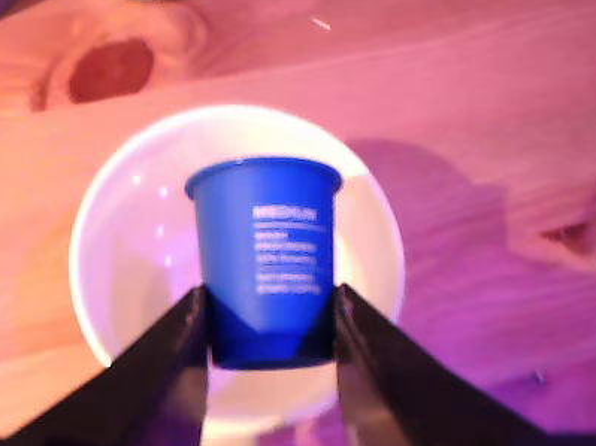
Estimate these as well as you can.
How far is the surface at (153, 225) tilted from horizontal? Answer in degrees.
67
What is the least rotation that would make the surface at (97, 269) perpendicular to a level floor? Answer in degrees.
16
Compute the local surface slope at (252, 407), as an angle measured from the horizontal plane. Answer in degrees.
58
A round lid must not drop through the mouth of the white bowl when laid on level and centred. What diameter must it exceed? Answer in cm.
7.4
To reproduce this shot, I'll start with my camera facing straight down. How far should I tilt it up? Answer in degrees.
21
